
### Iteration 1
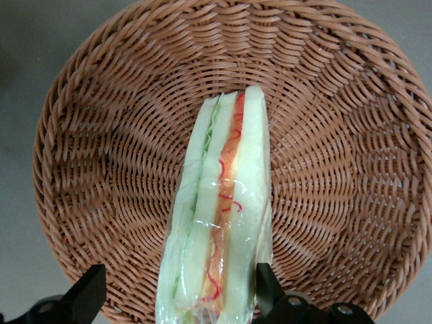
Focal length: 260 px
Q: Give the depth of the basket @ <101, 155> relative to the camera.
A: About 0.23 m.

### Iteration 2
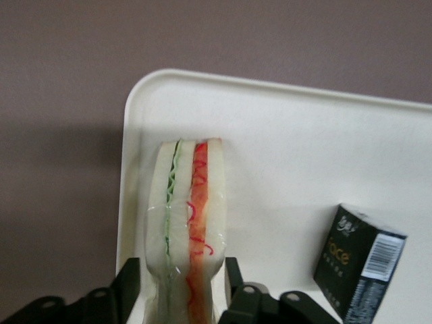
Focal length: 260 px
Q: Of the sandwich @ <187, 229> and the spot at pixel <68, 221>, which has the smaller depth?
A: The sandwich @ <187, 229>, I think.
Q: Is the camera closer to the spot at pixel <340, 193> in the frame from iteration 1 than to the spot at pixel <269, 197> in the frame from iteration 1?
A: No.
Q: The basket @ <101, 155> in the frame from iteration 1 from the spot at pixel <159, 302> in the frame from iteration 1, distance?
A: About 0.13 m.
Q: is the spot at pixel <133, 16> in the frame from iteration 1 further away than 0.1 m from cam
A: Yes.
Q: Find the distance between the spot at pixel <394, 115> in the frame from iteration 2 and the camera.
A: I'd estimate 0.22 m.
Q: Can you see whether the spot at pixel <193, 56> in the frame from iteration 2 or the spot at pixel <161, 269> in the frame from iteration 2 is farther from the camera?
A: the spot at pixel <193, 56> in the frame from iteration 2
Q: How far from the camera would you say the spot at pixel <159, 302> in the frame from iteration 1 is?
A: 0.15 m.
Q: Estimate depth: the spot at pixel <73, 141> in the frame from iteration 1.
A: It's roughly 0.20 m from the lens.
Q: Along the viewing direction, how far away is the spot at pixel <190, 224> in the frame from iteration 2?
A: I'd estimate 0.14 m.
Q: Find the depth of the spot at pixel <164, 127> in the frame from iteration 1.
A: About 0.22 m from the camera.
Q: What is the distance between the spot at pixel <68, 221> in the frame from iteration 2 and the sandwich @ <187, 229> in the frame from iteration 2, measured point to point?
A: roughly 0.14 m
